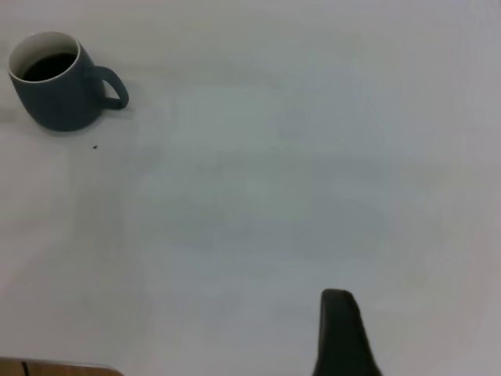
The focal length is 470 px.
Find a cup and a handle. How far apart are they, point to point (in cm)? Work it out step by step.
Cup: at (56, 78), depth ≈ 51.5 cm
Handle: at (105, 74), depth ≈ 54.9 cm
Offset across the image ≈ 4.4 cm
Depth offset = 54.9 - 51.5 = 3.4 cm
Straight-line distance = √(offset across the image² + depth offset²) = √(4.4² + 3.4²) = 5.6 cm
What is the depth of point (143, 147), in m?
0.566
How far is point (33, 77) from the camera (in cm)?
57.1
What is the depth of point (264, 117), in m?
0.588
